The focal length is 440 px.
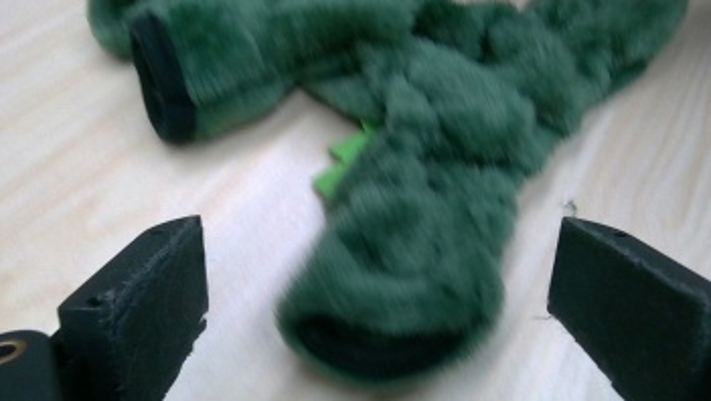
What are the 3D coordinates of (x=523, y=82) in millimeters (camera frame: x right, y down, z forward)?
(66, -47, 178)

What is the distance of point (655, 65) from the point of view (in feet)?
0.72

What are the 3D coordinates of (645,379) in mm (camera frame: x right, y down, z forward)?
(42, 26, 64)

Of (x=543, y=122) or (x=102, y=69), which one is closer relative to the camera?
(x=543, y=122)

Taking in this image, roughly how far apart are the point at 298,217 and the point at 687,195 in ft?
0.51

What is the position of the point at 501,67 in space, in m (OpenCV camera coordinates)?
(0.059, -0.053, 0.181)

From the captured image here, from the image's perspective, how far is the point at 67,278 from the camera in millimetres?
150

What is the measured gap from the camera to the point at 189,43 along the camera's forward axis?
0.16 m

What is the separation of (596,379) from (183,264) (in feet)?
0.44

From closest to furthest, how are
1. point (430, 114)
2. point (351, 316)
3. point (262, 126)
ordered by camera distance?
point (351, 316)
point (430, 114)
point (262, 126)

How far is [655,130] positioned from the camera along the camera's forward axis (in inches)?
7.74

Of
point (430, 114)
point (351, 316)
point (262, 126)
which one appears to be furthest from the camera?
point (262, 126)

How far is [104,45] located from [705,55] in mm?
289

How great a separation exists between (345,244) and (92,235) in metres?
0.10

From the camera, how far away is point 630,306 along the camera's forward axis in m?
0.07

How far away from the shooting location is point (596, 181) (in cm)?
18.1

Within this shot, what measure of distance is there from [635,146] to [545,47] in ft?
0.19

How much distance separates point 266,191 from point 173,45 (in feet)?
0.21

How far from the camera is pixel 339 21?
169 mm

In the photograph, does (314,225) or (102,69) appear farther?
(102,69)

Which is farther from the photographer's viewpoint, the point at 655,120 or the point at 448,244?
the point at 655,120

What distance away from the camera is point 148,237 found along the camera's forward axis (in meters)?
0.08

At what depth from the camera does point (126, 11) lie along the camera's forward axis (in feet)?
0.64
